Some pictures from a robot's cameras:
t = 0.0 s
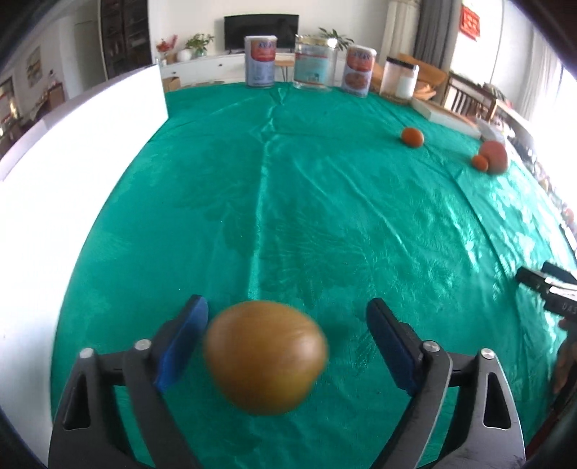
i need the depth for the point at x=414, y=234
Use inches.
6.3
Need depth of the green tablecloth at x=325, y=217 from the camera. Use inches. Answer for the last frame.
6.5
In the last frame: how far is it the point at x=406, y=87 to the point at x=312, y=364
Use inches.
22.6
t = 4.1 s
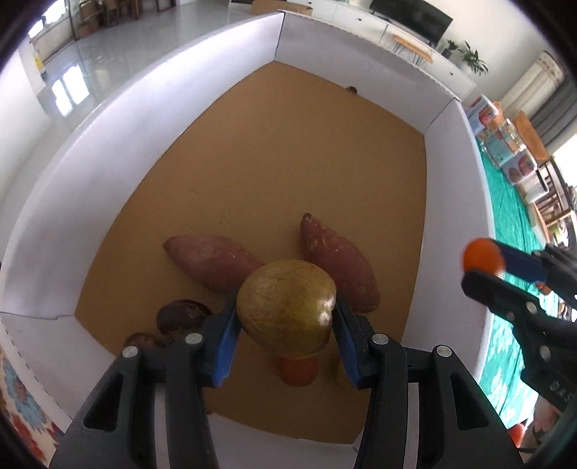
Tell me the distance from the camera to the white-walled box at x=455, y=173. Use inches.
7.5
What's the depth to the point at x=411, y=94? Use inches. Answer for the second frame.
9.7
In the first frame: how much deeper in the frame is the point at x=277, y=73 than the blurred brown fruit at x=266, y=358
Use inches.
77.8
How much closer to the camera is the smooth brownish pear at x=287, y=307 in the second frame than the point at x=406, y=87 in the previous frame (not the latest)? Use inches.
11.4
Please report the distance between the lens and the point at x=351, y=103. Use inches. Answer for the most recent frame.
10.8
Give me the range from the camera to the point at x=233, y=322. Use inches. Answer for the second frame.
3.6
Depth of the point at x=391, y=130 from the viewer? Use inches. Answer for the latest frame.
10.8
